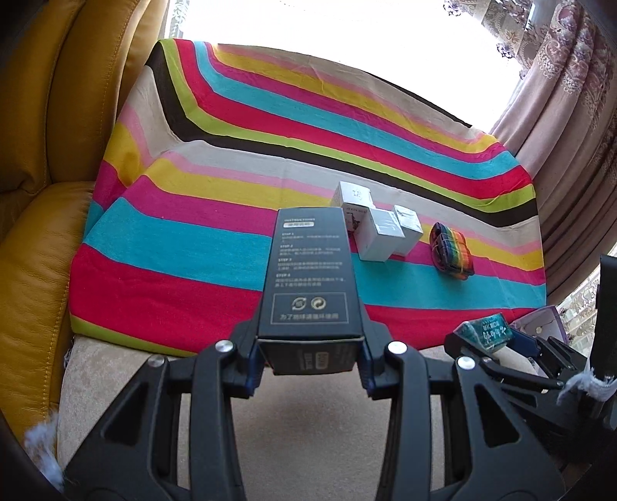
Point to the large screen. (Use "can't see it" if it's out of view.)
can't see it
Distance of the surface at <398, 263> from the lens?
0.272 m
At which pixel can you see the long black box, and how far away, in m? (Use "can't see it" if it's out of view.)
<311, 278>, 0.097 m
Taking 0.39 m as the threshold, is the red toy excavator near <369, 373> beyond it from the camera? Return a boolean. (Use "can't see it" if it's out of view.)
can't see it
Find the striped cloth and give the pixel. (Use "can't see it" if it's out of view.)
<185, 247>
